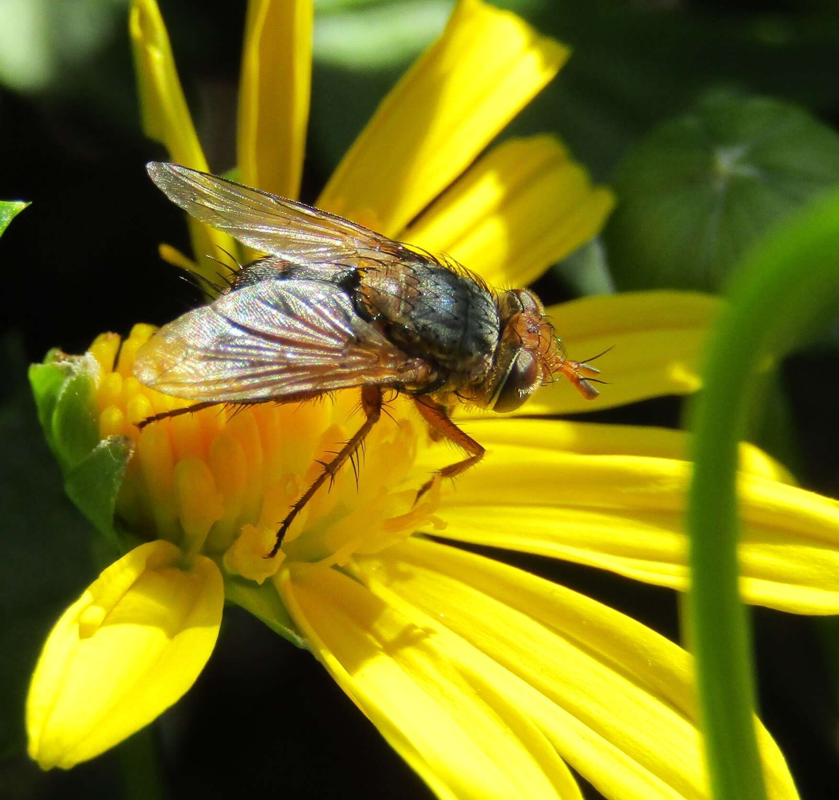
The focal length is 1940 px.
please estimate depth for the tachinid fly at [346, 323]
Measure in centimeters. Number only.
4.8

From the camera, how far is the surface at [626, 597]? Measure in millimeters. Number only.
61

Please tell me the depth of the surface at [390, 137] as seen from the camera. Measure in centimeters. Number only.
5.6

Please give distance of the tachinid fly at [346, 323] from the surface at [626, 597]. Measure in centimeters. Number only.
1.7

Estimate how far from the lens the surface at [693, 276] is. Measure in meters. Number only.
0.055

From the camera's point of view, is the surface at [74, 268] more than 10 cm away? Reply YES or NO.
NO

